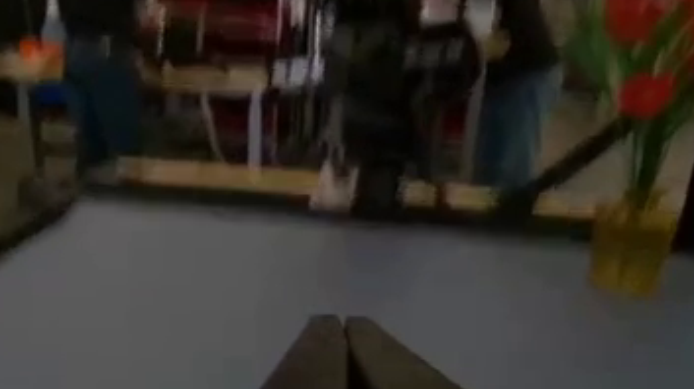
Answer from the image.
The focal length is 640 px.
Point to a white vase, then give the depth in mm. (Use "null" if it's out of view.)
null

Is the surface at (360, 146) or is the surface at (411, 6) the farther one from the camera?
the surface at (360, 146)

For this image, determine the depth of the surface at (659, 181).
approx. 631 millimetres

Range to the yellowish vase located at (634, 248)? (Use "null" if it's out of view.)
approx. 632 millimetres

